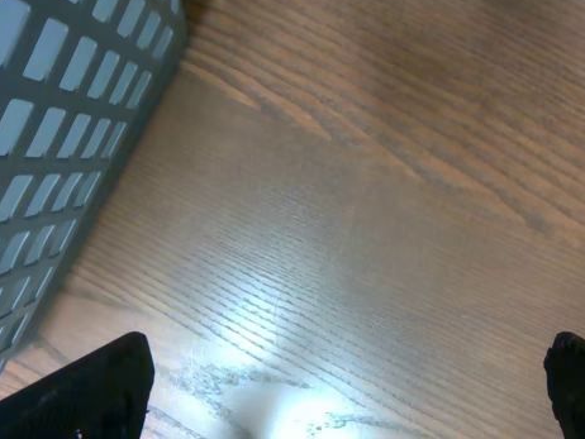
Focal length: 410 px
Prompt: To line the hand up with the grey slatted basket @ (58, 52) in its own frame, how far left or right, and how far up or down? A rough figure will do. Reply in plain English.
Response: The sideways and vertical offset from the gripper's axis to the grey slatted basket @ (58, 52) is 12 cm left and 6 cm up.

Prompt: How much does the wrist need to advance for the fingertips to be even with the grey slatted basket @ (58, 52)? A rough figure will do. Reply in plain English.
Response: To be level with the grey slatted basket @ (58, 52), the gripper must still advance 12 cm.

